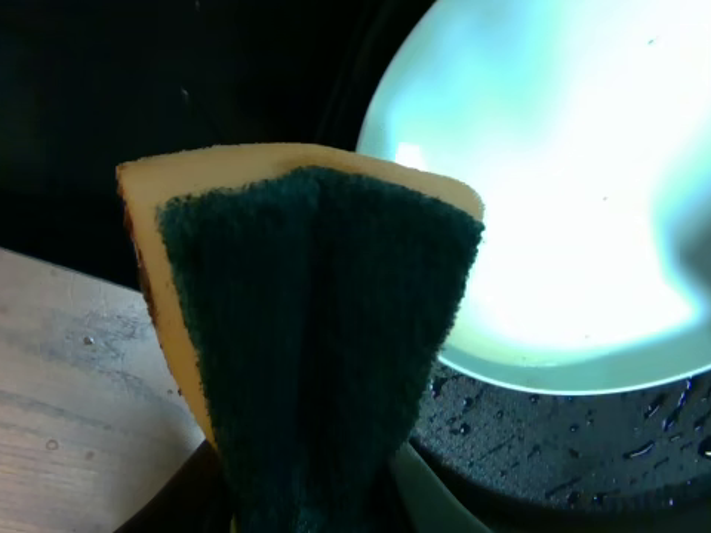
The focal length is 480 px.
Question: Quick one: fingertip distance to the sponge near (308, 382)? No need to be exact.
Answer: The sponge near (308, 382) is 4cm away.

